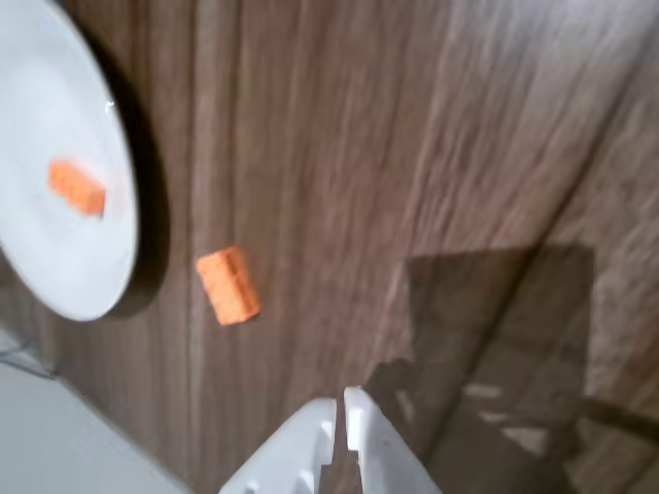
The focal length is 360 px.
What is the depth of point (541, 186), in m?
0.097
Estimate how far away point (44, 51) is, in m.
0.193
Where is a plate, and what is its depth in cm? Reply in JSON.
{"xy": [58, 261], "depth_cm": 25.6}
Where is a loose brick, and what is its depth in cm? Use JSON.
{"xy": [227, 286], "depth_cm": 16.7}
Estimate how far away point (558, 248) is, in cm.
9.8
